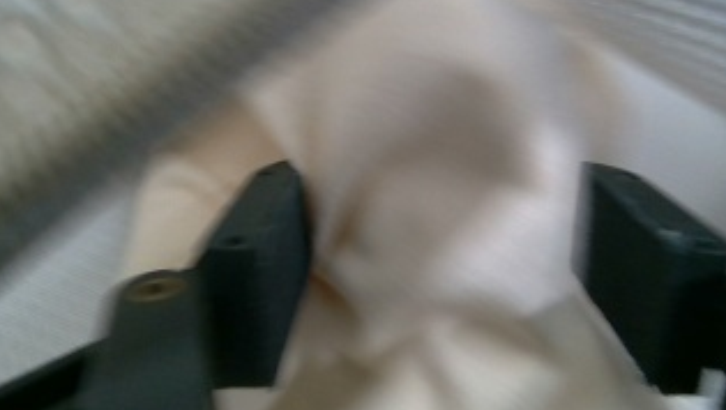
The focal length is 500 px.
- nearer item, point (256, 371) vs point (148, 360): Point (148, 360).
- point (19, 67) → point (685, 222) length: 0.18 m.
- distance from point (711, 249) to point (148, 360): 0.08 m.
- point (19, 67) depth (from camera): 0.15 m.
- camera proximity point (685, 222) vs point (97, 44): Point (685, 222).
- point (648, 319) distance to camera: 0.07 m.
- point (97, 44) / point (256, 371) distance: 0.13 m.
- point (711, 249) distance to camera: 0.07 m.
